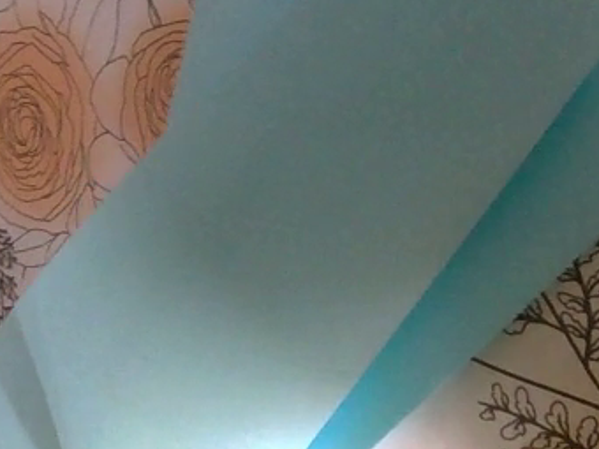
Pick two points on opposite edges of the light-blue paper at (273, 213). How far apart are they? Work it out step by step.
Real size ≈ 5.6 cm
Endpoints: (175, 111), (436, 385)
Size in the image = √((436 − 175)² + (385 − 111)²) = 378 px
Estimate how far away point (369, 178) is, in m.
0.090
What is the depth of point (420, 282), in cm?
9.1
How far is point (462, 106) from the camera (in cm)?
8.4
